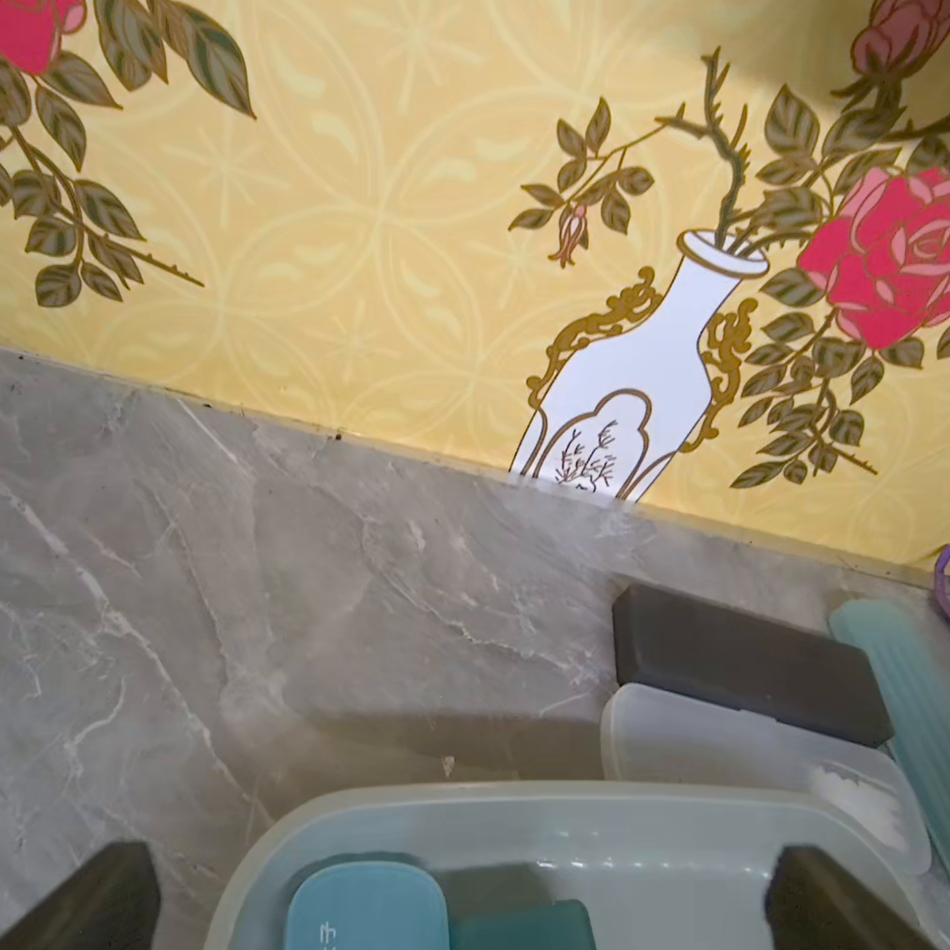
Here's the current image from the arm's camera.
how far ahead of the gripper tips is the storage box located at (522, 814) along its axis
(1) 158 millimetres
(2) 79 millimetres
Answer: 1
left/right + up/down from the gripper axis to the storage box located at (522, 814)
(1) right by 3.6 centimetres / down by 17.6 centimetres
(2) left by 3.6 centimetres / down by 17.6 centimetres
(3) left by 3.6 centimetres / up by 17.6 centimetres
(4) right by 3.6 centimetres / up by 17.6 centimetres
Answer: 1
